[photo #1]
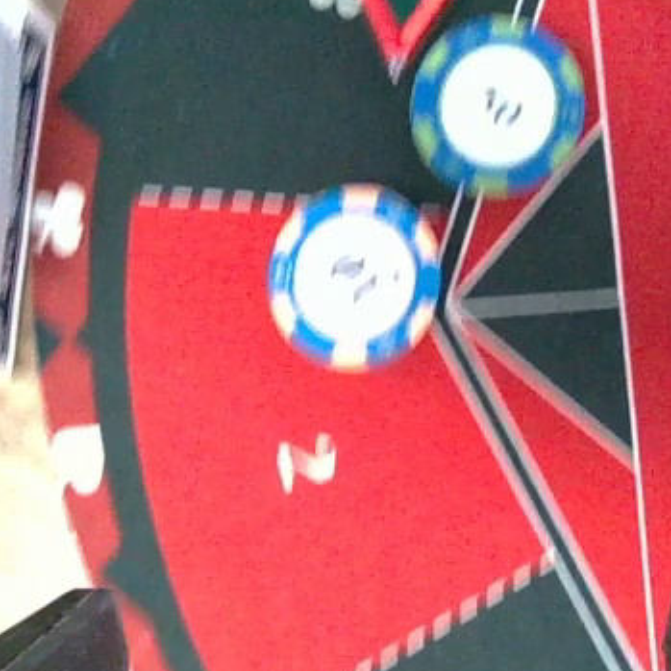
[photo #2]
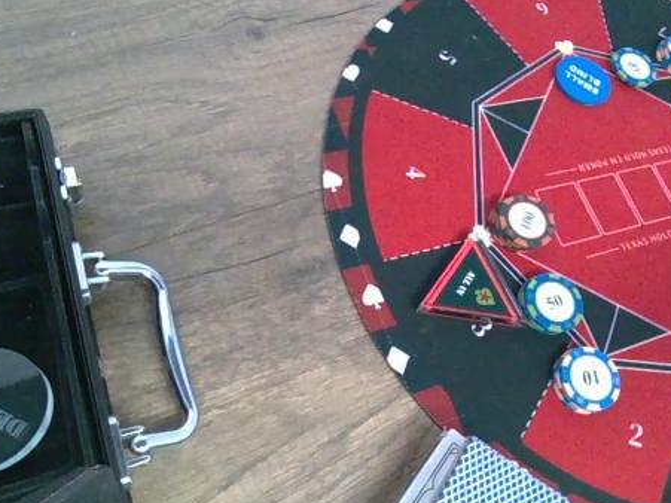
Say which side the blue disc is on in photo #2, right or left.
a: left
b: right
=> b
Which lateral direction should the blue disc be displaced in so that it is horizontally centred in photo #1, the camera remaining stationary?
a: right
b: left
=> b
